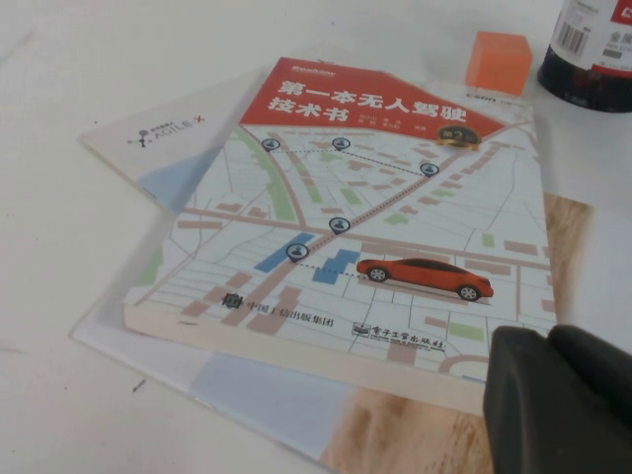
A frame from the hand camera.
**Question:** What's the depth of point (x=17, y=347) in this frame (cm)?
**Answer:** 27.0 centimetres

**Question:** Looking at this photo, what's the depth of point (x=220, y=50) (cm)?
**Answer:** 49.0 centimetres

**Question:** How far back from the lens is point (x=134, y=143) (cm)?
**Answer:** 38.2 centimetres

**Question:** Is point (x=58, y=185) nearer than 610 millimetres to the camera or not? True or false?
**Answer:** true

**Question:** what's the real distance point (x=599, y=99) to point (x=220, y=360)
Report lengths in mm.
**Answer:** 336 millimetres

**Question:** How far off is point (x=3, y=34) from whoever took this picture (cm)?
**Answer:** 50.6 centimetres

